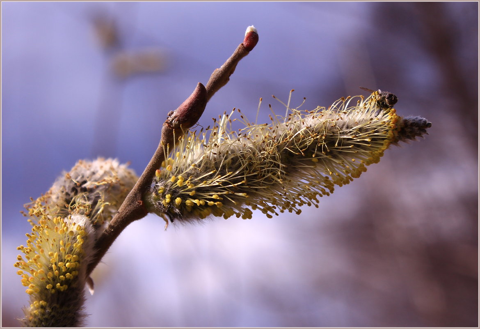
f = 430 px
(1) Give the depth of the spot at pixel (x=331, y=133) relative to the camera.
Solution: 6.7 centimeters
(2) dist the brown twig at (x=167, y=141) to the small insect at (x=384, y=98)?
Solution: 3.4 centimeters
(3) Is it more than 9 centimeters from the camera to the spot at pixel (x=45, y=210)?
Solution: No
